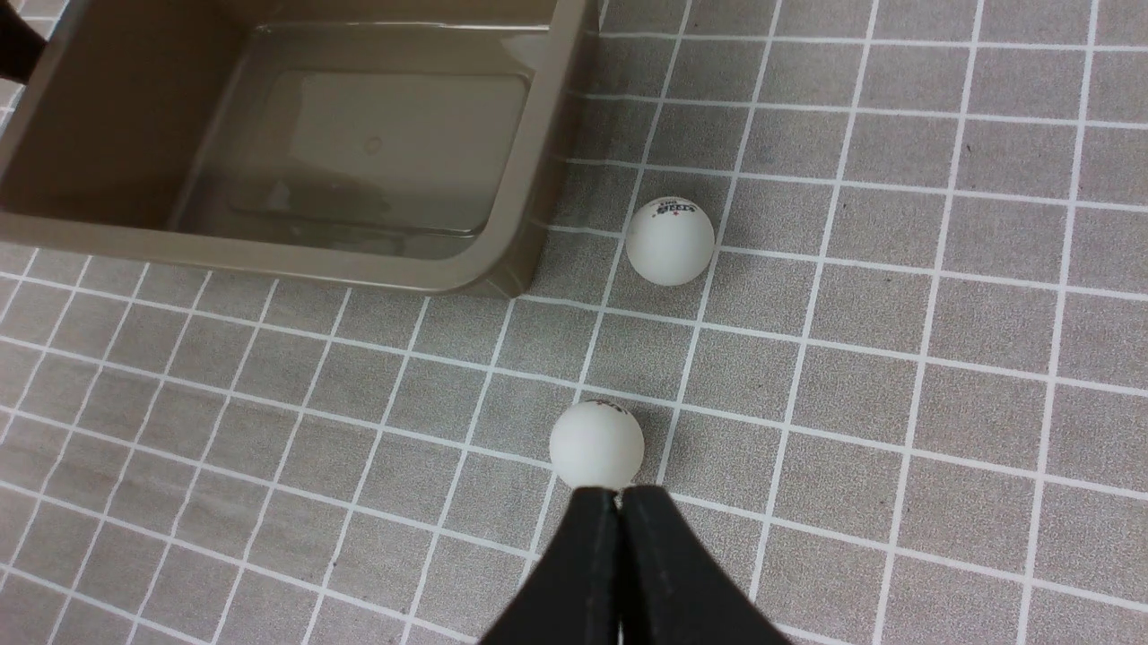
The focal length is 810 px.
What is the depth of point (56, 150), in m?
0.436
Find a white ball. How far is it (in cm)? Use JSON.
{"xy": [595, 437], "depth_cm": 33.2}
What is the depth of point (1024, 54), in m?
0.379
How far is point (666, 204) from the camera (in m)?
0.362
